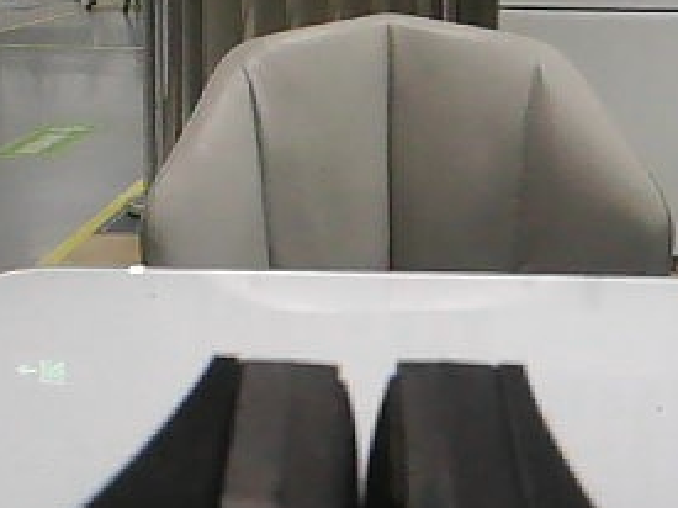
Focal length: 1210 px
**The spot at (117, 494) is it farther from camera than the spot at (80, 420)?**
no

**Would the spot at (336, 94) be more than 30 in from the camera in this shot?**
yes

**depth check: the spot at (602, 205) vs the spot at (25, 302), which is farther**
spot at (602, 205)

